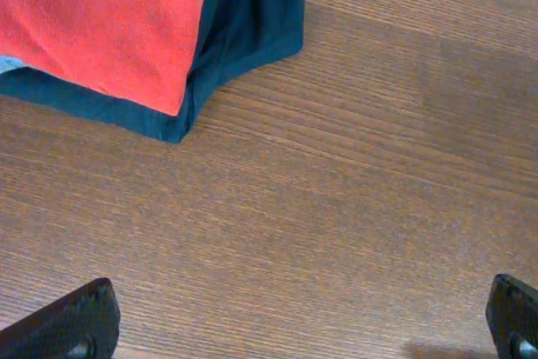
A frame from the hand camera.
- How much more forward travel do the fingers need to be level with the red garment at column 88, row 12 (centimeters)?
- 10.0 cm
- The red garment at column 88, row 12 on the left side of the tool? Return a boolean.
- True
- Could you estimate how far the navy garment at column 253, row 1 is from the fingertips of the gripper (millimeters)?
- 213 mm
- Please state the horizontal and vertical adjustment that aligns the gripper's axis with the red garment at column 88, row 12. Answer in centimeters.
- Left: 9.1 cm; up: 5.9 cm
